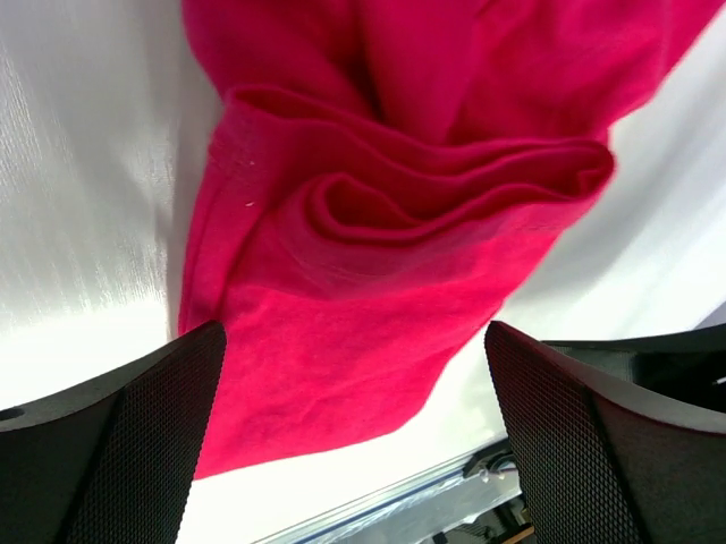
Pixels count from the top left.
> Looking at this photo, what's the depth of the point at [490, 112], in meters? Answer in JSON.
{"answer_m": 0.132}
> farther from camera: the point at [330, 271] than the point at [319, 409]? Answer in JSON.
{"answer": false}
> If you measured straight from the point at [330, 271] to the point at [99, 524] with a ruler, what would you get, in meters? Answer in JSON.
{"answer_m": 0.067}
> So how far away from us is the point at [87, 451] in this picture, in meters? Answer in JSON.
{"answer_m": 0.073}
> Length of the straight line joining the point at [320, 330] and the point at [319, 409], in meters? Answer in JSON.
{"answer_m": 0.056}
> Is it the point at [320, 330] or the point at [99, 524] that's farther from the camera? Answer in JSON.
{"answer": "point at [320, 330]"}
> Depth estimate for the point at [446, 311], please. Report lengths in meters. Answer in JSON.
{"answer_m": 0.181}
